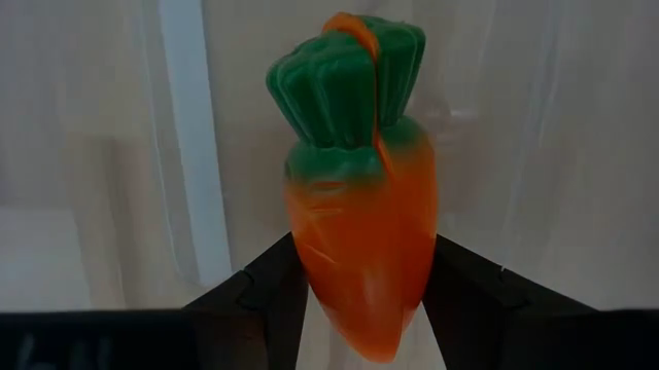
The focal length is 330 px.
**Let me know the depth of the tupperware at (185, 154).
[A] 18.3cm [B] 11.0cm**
[B] 11.0cm

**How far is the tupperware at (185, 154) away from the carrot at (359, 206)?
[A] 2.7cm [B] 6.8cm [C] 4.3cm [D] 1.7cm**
[B] 6.8cm

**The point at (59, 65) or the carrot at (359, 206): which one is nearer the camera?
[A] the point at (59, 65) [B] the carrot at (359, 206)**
[B] the carrot at (359, 206)

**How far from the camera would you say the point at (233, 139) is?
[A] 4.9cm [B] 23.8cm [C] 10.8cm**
[C] 10.8cm

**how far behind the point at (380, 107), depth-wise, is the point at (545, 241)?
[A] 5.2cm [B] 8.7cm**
[A] 5.2cm

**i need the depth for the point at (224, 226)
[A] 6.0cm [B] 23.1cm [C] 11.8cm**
[C] 11.8cm

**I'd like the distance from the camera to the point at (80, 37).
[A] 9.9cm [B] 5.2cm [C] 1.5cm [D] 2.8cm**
[A] 9.9cm

